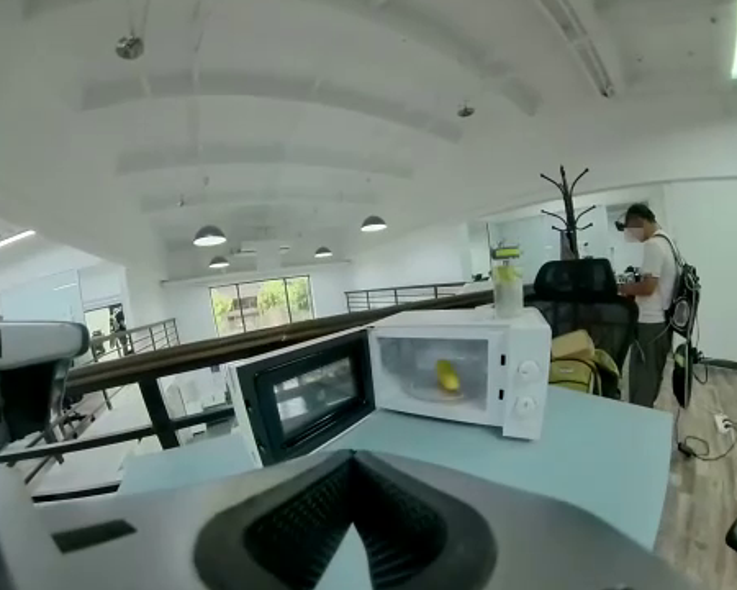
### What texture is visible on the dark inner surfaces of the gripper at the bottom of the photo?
The dark inner surfaces have a pattern of small, closely spaced bumps or dots.

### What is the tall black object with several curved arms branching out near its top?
A coat rack.

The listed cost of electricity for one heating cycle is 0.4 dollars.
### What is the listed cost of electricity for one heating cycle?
The listed cost of electricity for one heating cycle is 0.4 dollars.

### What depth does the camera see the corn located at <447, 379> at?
around 0.62 metres

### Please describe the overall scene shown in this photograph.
The photograph shows a bright, white-walled indoor space with a high ceiling, dome-shaped pendant lamps and dark railings. In front of the camera, a white microwave with its door open stands on a pale blue table and holds a yellow item. A person wearing a cap and a backpack stands on the right, near a black office chair.

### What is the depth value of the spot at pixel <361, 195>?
around 5.51 metres

